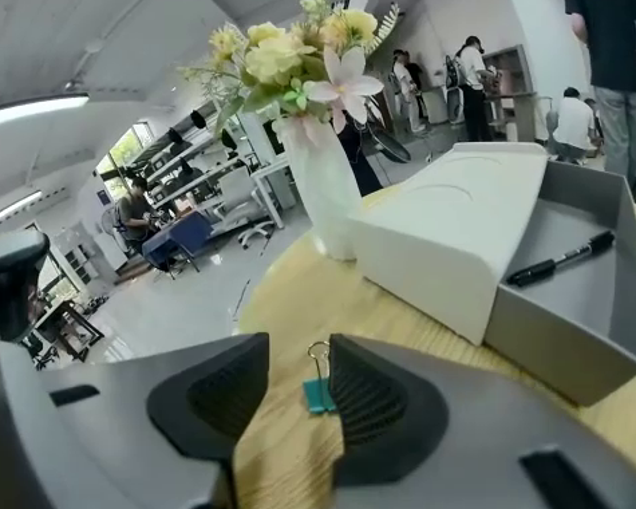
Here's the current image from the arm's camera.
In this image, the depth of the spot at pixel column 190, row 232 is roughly 85.6 inches.
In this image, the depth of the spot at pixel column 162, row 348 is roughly 50.8 inches.
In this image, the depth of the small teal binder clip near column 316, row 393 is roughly 5.3 inches.
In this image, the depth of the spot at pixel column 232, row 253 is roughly 92.0 inches.
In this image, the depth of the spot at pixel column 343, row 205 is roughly 8.7 inches.
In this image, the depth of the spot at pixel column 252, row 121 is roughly 93.5 inches.
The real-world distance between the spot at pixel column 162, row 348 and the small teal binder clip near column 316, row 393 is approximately 71.8 inches.
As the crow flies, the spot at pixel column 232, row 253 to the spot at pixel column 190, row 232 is 23.2 inches.
